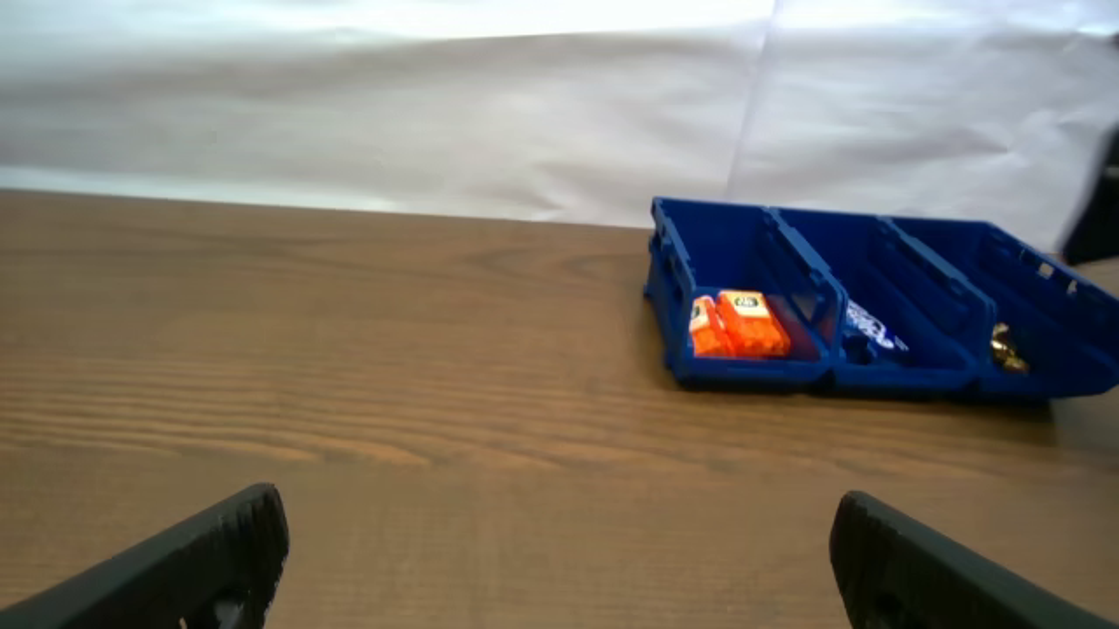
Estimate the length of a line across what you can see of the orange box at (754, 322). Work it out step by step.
Actual size ≈ 3.4 cm
Edge pixels: (728, 332), (773, 316)
Size in pixels = √((773 - 728)² + (332 - 316)²) = 48 px
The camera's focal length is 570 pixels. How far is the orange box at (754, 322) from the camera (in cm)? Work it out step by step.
Distance from the camera = focal length × actual size / size in pixels = 570 × 3.4 / 48 = 40.4 cm
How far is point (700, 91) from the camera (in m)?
0.531
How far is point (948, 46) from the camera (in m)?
0.514
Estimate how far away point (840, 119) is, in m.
0.547
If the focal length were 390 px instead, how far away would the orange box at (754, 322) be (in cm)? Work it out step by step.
Distance from the camera = focal length × actual size / size in pixels = 390 × 3.4 / 48 = 27.6 cm
